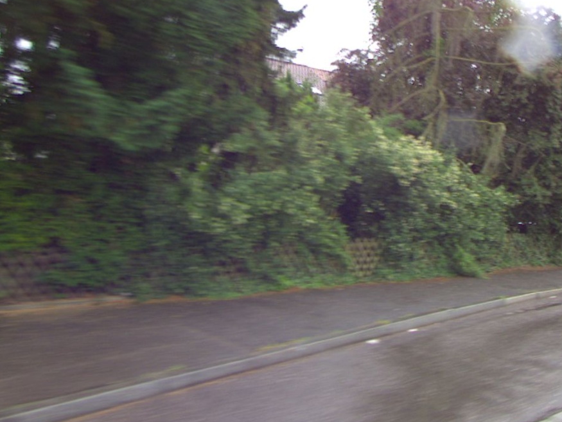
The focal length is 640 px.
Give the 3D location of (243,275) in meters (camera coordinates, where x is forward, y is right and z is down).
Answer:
(9.14, -0.53, 0.89)

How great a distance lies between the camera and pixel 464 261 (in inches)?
456

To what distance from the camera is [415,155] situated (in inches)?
425

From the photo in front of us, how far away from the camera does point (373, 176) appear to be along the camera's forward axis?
36.1ft

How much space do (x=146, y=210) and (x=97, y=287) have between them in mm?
1073

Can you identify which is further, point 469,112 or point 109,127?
point 469,112

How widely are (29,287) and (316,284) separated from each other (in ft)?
13.8

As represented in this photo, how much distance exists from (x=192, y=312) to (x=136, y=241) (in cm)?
129

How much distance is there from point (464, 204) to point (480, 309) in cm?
344

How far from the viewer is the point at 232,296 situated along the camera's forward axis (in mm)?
8316

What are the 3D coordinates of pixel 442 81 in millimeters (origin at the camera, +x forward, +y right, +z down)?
(14434, 3658, -2812)

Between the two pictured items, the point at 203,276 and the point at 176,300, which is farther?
the point at 203,276

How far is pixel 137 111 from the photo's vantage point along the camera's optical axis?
19.7ft

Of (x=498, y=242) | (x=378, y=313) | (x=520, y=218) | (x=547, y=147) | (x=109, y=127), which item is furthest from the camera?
(x=520, y=218)

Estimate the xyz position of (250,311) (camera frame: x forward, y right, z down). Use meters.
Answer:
(7.37, -0.36, 1.12)

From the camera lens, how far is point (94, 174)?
7.48 metres

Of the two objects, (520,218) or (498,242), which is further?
(520,218)

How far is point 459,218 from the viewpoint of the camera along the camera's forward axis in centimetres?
1208

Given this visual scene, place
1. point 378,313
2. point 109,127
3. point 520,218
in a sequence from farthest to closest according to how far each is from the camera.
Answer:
point 520,218 > point 378,313 > point 109,127

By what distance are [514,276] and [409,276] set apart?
2.41 meters

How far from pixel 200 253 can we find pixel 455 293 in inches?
150

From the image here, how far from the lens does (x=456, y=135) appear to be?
1497 cm

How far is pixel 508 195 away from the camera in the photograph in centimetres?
1315
